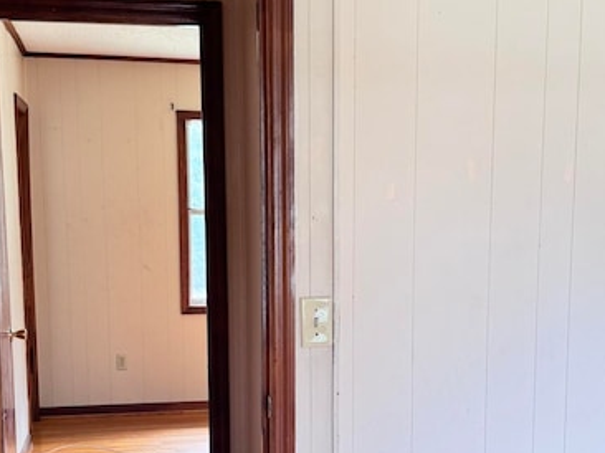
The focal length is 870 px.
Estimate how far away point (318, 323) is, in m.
2.207
